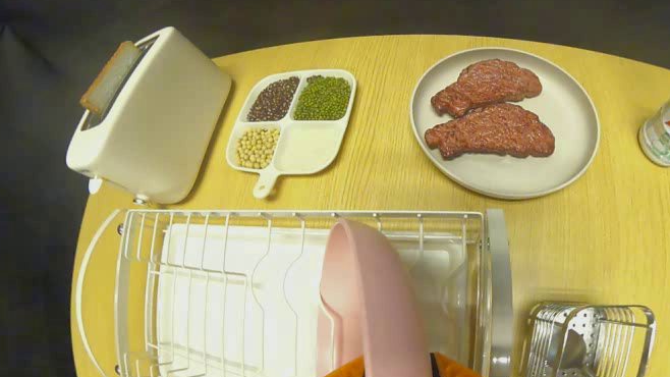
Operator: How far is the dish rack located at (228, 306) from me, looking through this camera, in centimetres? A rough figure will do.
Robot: About 36 centimetres.
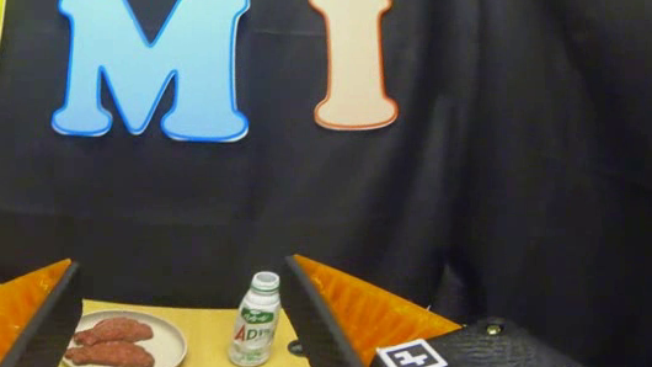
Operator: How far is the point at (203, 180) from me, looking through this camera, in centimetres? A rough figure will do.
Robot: About 67 centimetres.
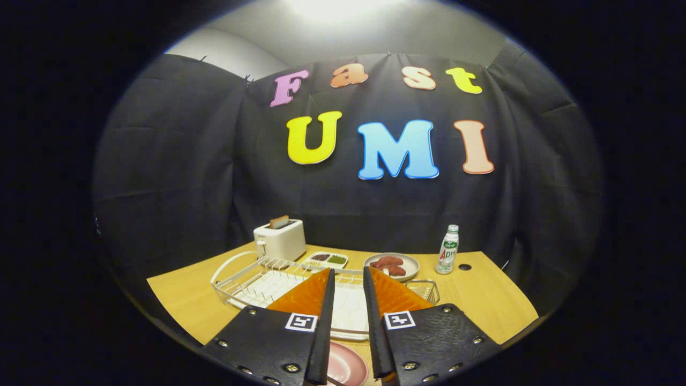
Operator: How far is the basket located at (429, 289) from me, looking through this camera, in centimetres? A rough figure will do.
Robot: About 41 centimetres.
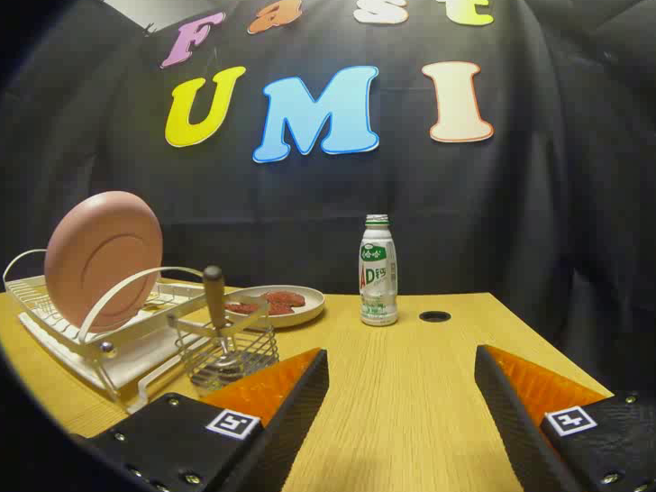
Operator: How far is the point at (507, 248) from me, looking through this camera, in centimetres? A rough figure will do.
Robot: About 59 centimetres.
